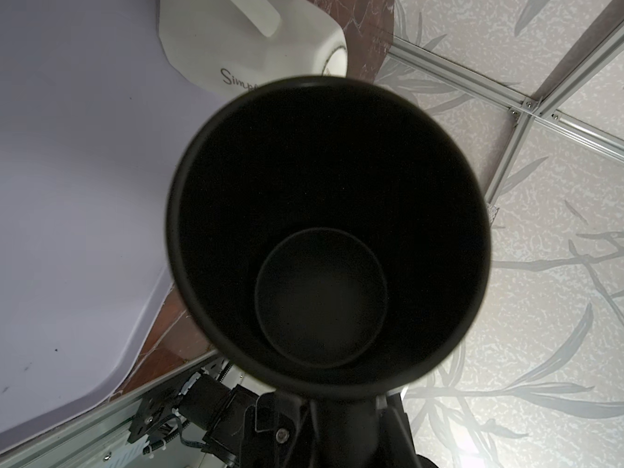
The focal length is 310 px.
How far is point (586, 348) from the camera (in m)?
0.74
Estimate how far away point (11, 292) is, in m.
0.20
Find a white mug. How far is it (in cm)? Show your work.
Pixel: (246, 39)
Edge pixels: (158, 33), (343, 33)
Apparent span = 343 - 158 = 185 px
Actual span: about 12.3 cm
Depth = focal length * actual span / apparent span = 310 * 12.3 / 185 = 20.6 cm
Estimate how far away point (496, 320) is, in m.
0.76
